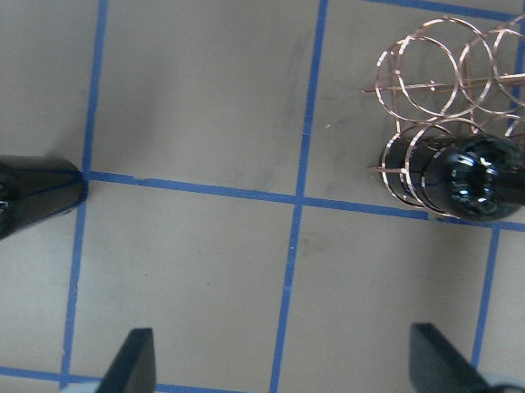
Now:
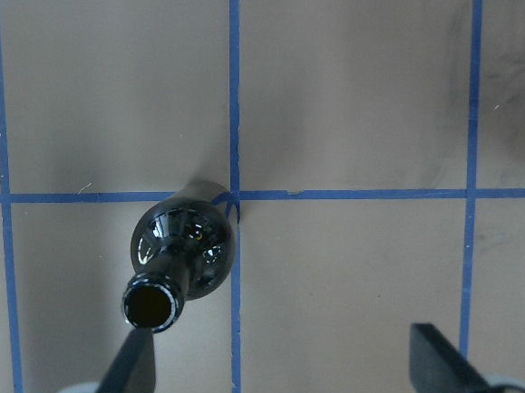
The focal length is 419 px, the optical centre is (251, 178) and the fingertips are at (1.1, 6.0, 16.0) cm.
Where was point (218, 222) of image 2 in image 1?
[14, 183]
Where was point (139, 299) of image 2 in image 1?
out of view
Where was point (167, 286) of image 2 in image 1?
out of view
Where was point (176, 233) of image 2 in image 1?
out of view
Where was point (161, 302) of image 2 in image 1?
out of view
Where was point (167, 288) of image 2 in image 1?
out of view
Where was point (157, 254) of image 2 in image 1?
out of view
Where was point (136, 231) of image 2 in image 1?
out of view
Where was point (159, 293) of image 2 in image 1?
out of view
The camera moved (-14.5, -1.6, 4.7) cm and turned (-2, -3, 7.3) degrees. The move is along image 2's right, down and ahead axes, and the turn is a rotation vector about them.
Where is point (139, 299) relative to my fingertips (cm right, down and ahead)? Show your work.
Match in image 1: out of view, so can't triangulate
Depth by eye ≈ 19.1 cm
Right of the camera = (x - centre x) × depth / focal length = (139 - 251) × 19.1 / 419 = -5.1 cm
Down from the camera = (y - centre y) × depth / focal length = (299 - 178) × 19.1 / 419 = 5.5 cm
Offset = (right, down, depth) - fingertips = (-5.1, 5.5, 19.1) - (1.1, 6.0, 16.0) = (-6.2, -0.5, 3.1) cm
Between the fingers? no
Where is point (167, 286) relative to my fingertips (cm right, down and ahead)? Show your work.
Match in image 1: out of view, so can't triangulate
Depth by eye ≈ 19.2 cm
Right of the camera = (x - centre x) × depth / focal length = (167 - 251) × 19.2 / 419 = -3.8 cm
Down from the camera = (y - centre y) × depth / focal length = (286 - 178) × 19.2 / 419 = 4.9 cm
Offset = (right, down, depth) - fingertips = (-3.8, 4.9, 19.2) - (1.1, 6.0, 16.0) = (-4.9, -1.1, 3.2) cm
Between the fingers? no
